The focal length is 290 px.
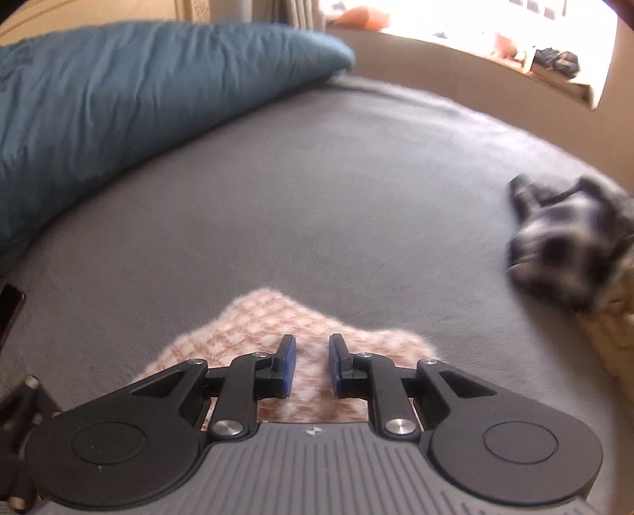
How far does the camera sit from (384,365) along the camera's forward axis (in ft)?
0.28

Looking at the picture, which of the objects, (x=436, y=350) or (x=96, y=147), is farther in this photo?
(x=96, y=147)

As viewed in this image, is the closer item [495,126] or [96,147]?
[96,147]

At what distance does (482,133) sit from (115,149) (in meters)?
0.70

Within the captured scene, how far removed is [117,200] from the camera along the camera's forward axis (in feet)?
1.11

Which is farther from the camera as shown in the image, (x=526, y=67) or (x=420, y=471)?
(x=526, y=67)

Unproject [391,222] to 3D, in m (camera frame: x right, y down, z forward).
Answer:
(0.083, -0.050, 0.303)

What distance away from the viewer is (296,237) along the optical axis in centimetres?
28.5

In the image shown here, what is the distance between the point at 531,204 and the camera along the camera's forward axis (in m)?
0.27

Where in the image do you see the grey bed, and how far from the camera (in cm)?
[317, 205], 31.9 cm

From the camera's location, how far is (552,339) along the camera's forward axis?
8.03 inches

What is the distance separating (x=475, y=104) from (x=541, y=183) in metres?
1.00

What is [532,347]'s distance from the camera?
0.20 m

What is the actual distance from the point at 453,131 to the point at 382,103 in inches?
7.11

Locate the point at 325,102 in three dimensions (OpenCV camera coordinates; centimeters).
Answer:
(2.7, -36.5, 57.0)

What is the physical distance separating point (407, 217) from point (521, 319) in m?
0.16

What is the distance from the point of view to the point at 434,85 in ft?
3.69

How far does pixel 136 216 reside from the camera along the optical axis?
0.31 meters
